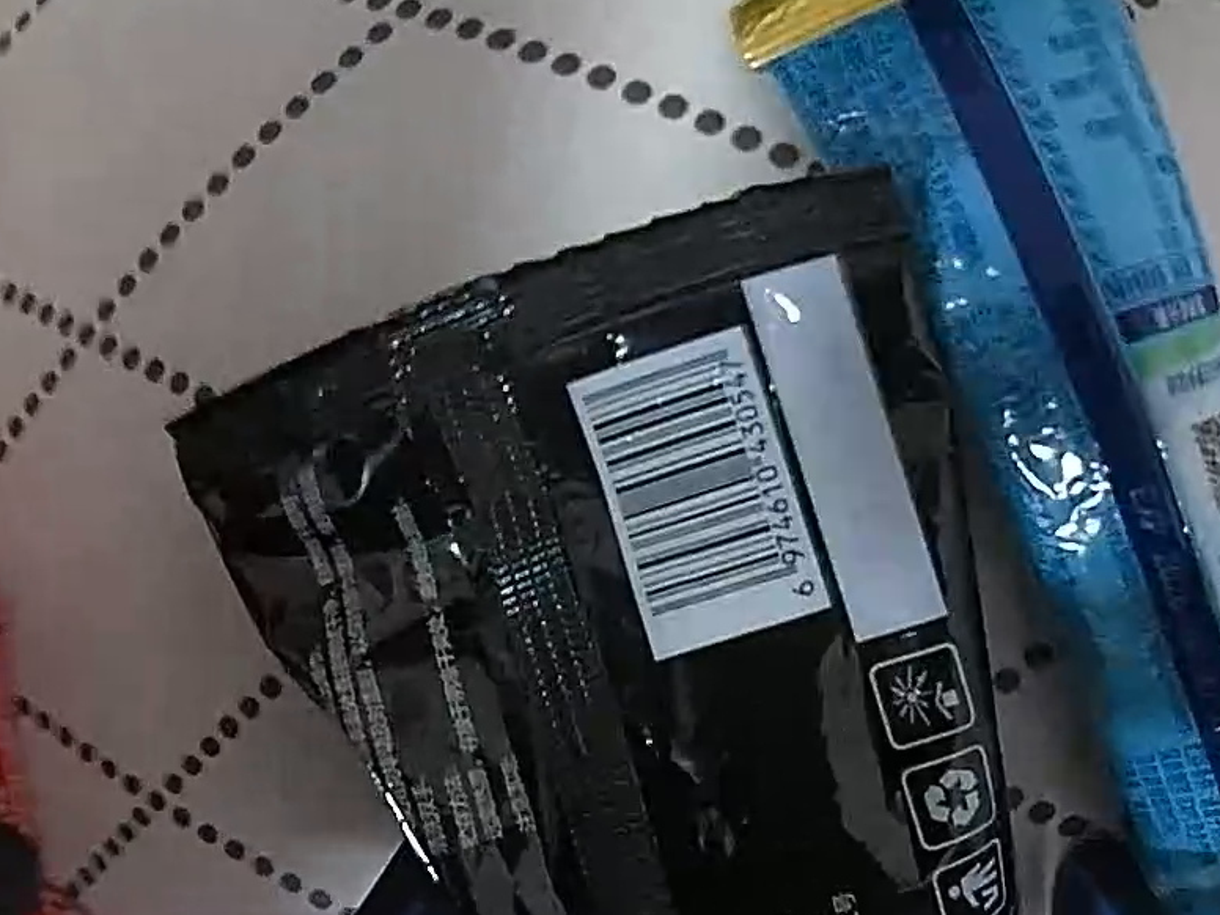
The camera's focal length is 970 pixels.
Operator: Please, the length of the white barcode label at x=683, y=433, in inches? Number only.
Robot: 1.0
Operator: Before I do anything, I need to know how wide the white barcode label at x=683, y=433 is. I need it in inches. Number only.
Robot: 0.6
Operator: From this vantage point, how far off is the white barcode label at x=683, y=433, in inches? Number only.
Robot: 3.1
